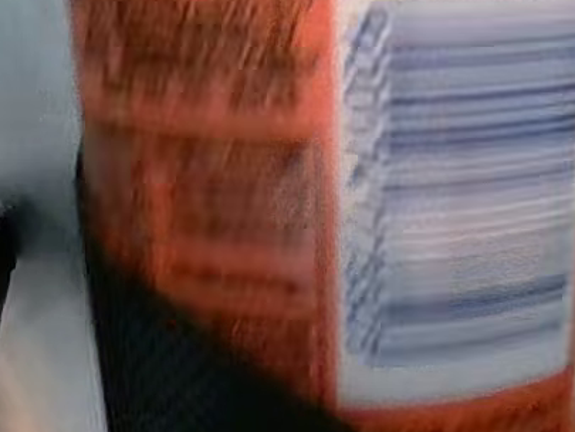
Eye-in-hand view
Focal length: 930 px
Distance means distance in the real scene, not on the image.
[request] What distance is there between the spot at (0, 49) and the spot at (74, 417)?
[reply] Around 53 millimetres, point to point.
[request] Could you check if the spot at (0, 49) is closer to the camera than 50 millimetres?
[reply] No
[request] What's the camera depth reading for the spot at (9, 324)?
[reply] The depth is 128 millimetres.
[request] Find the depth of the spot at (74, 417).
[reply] It's roughly 133 millimetres from the lens.
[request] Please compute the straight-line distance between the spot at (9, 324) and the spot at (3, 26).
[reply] roughly 41 millimetres
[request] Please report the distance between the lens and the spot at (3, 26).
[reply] 115 millimetres.
